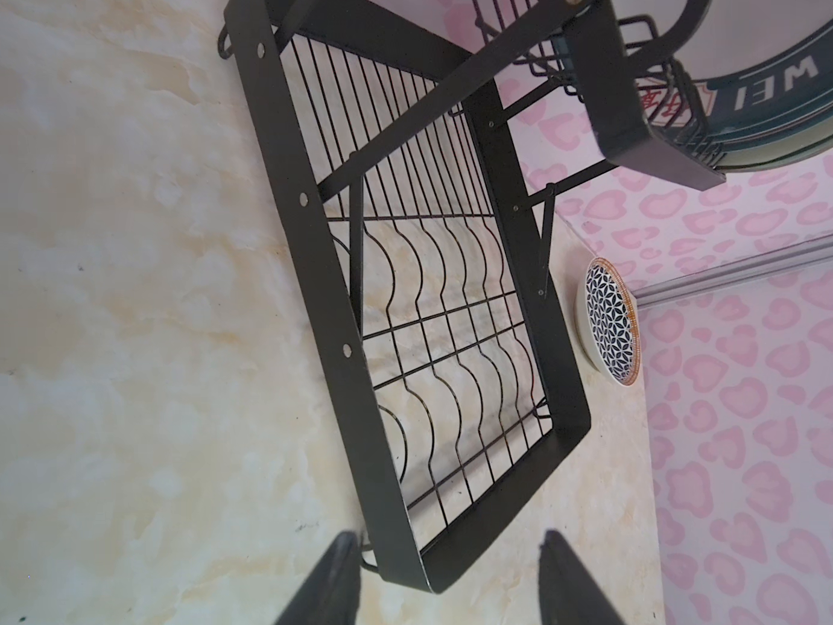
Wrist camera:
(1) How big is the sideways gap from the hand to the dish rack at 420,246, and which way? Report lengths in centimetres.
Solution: left by 2.8
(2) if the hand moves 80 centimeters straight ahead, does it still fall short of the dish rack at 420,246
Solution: No
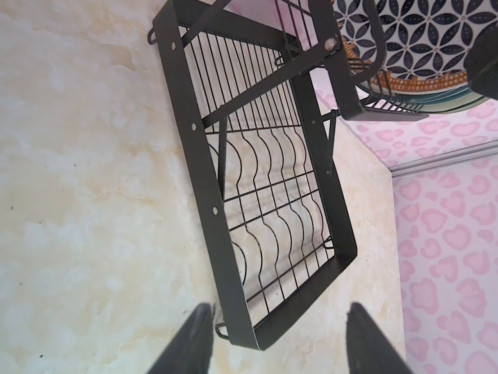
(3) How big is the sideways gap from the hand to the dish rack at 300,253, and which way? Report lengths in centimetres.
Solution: right by 3.8
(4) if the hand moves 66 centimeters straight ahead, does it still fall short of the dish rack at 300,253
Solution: No
